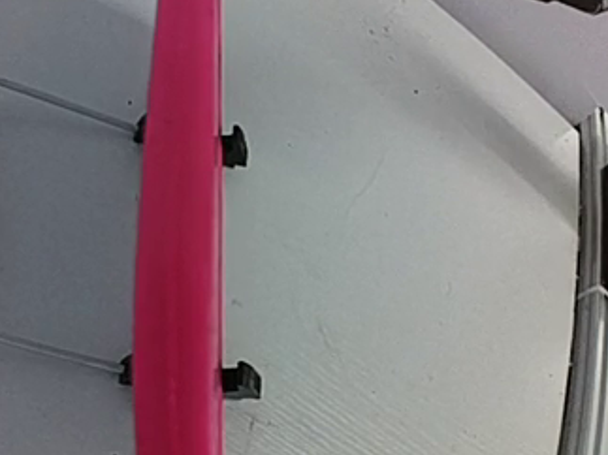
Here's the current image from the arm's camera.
the spot at pixel (177, 209) depth:
0.05m
Euclidean distance the spot at pixel (467, 25) to the spot at pixel (477, 299):
0.41m
depth at the spot at pixel (381, 294):
0.44m
more distant of the spot at pixel (467, 25) / the spot at pixel (477, 299):
the spot at pixel (467, 25)
the spot at pixel (238, 376) depth (from camera):
0.33m
the spot at pixel (588, 57) distance to camera:
0.74m
the spot at pixel (550, 292) range from camera:
0.56m
estimated 3D distance, the spot at pixel (381, 294) to the spot at pixel (550, 292):
0.21m
